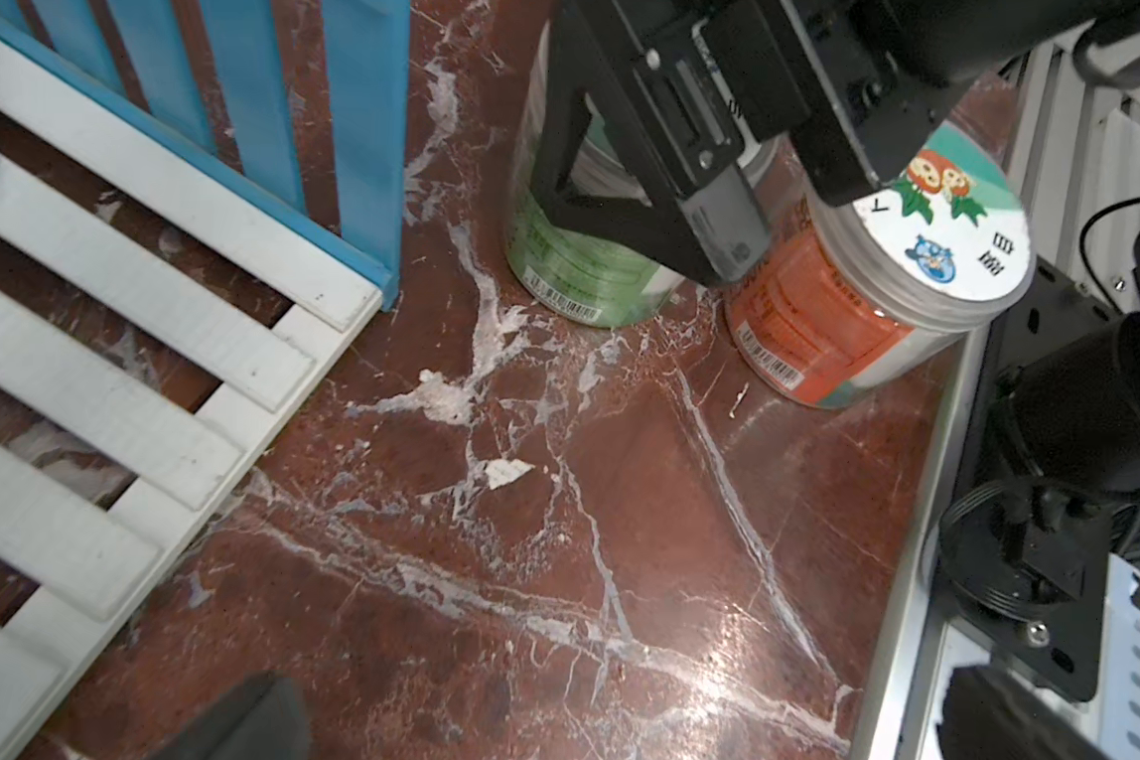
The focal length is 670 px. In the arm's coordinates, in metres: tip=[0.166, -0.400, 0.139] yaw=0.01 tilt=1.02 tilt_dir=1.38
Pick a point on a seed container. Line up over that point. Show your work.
Seed container: pixel (579, 259)
Spot straight below the gripper: (489, 721)
Error right in the picture ≈ 0.011 m
Error up in the picture ≈ 0.130 m
Picture right, in the arm's axes = (cos(yaw), sin(yaw)) = (cos(0.01), sin(0.01)) = (1.000, 0.010)
Picture up, in the arm's axes = (-sin(yaw), cos(yaw)) = (-0.010, 1.000)
Move = error right × picture right + error up × picture up = 0.011 × (1.000, 0.010) + 0.130 × (-0.010, 1.000) = (0.010, 0.130) m
New position = tip + move = (0.166, -0.400) + (0.010, 0.130) = (0.176, -0.270) m
Length of the move = √(0.010² + 0.130²) = 0.130 m
Lined up before moving (within 0.02 m)? 0.130 ≥ 0.02, so no
